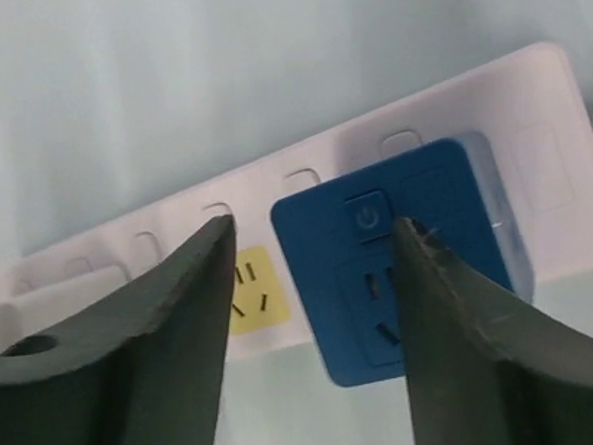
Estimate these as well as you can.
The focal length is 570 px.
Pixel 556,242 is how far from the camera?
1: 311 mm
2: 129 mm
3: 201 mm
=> 3
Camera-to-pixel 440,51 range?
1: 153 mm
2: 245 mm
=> 2
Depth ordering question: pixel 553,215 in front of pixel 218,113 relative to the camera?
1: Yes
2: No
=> 1
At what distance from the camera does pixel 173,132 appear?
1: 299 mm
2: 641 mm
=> 1
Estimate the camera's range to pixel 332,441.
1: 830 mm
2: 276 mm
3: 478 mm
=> 2
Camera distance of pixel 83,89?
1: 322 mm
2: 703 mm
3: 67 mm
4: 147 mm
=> 1
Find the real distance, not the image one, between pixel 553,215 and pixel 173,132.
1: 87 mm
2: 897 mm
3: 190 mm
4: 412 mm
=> 3
